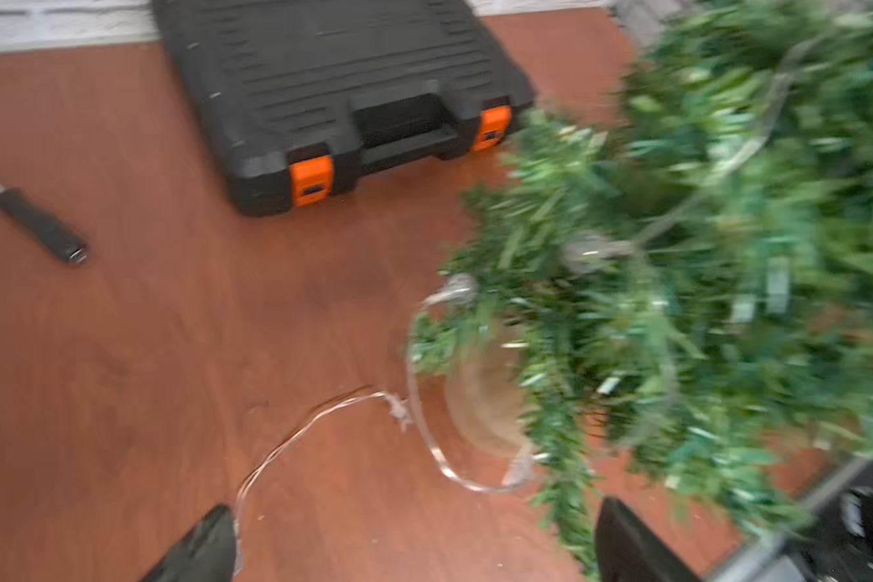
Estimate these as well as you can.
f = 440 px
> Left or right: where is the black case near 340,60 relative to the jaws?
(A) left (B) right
A
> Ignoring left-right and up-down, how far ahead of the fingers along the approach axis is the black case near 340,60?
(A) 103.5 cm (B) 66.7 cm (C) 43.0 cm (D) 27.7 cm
C
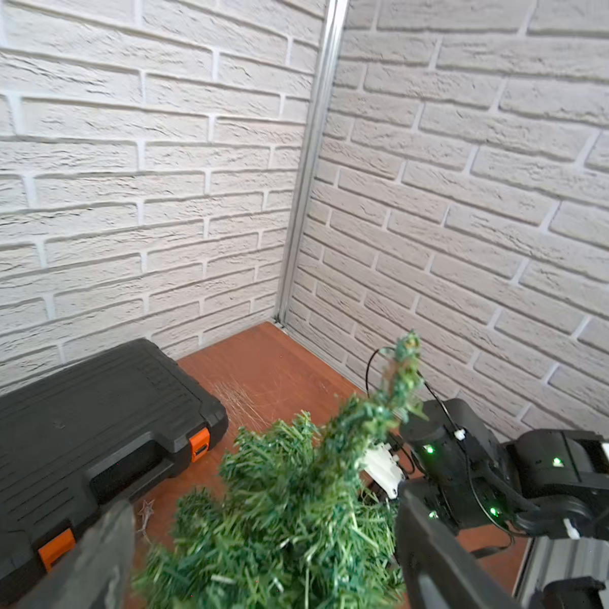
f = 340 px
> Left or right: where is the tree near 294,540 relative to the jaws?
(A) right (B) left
A
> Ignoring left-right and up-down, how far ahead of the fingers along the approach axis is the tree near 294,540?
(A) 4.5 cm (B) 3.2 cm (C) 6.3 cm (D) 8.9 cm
C
